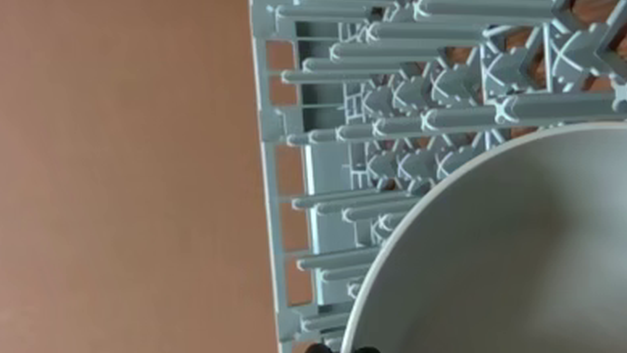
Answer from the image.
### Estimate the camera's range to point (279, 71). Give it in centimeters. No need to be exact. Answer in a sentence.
Along the camera's viewing axis, point (279, 71) is 48 cm out.

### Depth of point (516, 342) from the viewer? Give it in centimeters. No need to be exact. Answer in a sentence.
Point (516, 342) has a depth from the camera of 13 cm.

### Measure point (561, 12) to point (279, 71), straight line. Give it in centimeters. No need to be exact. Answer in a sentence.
The 3D distance between point (561, 12) and point (279, 71) comes to 27 cm.

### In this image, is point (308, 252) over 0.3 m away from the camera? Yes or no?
yes

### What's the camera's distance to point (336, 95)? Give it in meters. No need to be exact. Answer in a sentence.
Point (336, 95) sits 0.50 m from the camera.

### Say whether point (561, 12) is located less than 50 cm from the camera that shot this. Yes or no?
yes

